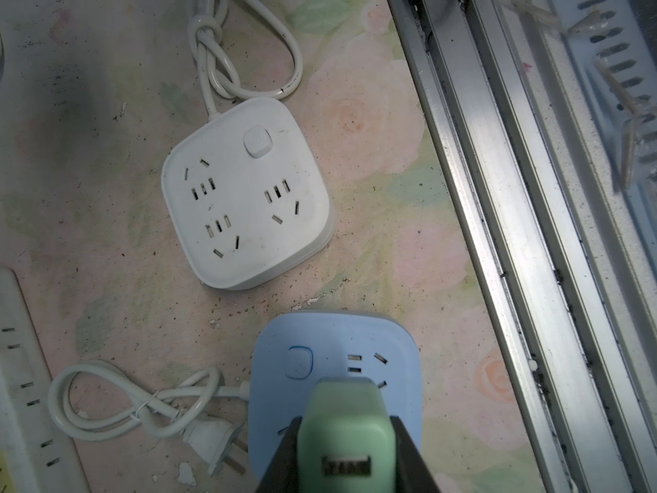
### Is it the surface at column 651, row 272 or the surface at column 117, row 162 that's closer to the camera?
surface at column 651, row 272

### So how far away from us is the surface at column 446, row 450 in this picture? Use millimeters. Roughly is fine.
159

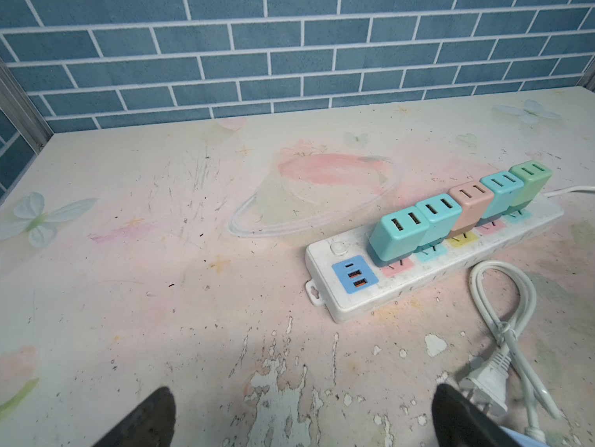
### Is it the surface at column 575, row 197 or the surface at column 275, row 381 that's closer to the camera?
surface at column 275, row 381

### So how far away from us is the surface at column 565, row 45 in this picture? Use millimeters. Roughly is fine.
606

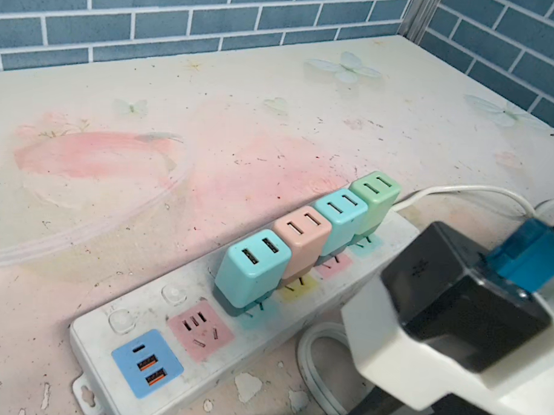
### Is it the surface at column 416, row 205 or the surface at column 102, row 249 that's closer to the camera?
surface at column 102, row 249

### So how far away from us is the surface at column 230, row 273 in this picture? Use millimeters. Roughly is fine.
264

